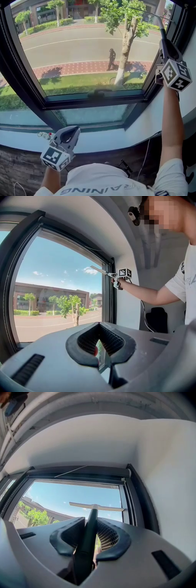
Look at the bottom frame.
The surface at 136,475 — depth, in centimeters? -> 26.1cm
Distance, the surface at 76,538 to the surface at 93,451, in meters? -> 0.383m
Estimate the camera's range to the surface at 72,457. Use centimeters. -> 33.6cm
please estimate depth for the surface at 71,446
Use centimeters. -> 27.4cm
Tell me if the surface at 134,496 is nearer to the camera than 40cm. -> Yes
